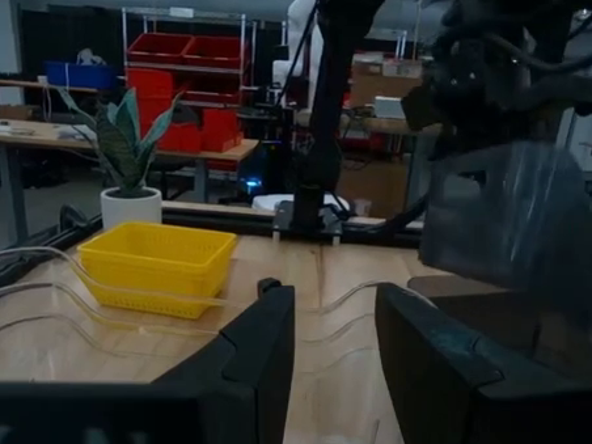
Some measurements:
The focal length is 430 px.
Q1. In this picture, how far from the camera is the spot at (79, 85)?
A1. The spot at (79, 85) sits about 361.7 centimetres away.

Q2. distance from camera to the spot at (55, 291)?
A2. Its depth is about 52.7 centimetres.

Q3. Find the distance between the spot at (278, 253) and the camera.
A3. Approximately 72.2 centimetres.

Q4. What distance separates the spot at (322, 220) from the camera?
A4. 77.9 centimetres or so.

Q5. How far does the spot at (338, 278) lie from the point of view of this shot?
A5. 63.9 centimetres or so.

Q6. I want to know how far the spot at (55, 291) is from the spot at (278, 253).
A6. Estimated: 33.4 centimetres.

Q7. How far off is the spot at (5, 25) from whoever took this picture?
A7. I'd estimate 424.5 centimetres.

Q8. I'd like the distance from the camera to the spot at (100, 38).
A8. I'd say 427.9 centimetres.

